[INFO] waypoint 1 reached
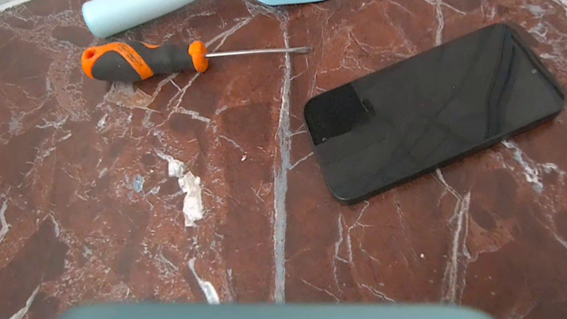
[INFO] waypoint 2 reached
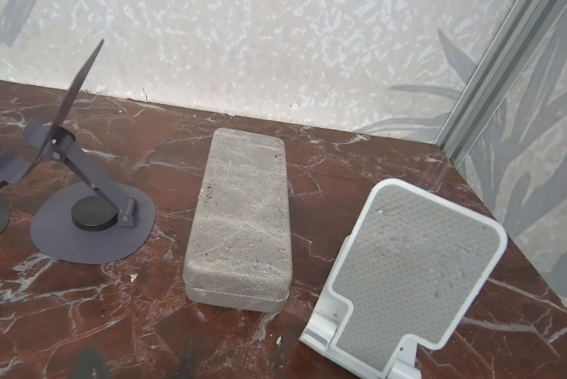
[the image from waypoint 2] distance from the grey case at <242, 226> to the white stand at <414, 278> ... 11 cm
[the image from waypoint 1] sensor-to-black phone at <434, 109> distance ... 25 cm
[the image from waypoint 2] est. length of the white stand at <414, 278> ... 10 cm
